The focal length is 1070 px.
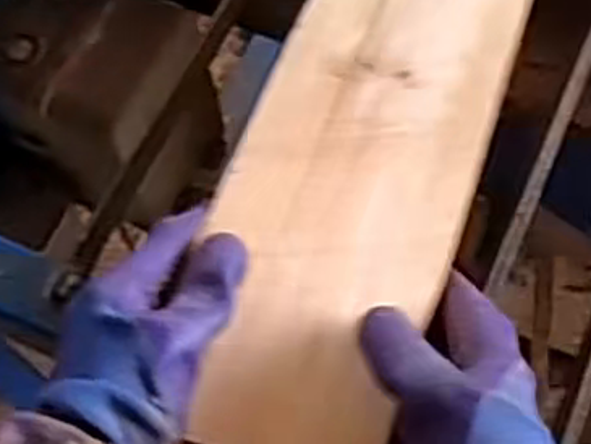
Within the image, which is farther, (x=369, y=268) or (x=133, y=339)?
(x=369, y=268)

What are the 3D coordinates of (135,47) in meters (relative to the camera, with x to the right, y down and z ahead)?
(-0.117, -0.129, 0.791)

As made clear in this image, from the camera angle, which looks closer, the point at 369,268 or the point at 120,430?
the point at 120,430

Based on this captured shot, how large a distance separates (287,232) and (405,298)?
6.9cm

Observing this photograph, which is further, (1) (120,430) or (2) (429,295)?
(2) (429,295)

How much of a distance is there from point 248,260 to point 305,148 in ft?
0.233

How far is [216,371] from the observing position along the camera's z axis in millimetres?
496

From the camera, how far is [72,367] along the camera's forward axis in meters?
0.468

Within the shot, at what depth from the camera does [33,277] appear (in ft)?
1.979

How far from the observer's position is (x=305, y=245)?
1.736 feet

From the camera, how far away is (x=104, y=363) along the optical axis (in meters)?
0.462

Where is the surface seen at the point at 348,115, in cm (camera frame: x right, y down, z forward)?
(2.9, -5.7, 56.5)

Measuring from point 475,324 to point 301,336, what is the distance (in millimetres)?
81

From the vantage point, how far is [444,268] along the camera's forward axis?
52.4cm

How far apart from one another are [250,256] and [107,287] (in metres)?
0.073

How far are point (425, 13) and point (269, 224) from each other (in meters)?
0.155

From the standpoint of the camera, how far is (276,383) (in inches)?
19.46

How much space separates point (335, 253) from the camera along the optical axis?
0.524 meters

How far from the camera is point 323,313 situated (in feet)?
1.669

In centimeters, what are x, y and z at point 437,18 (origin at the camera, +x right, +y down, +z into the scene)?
(8.0, -11.4, 58.8)

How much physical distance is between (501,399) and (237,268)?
14.0cm
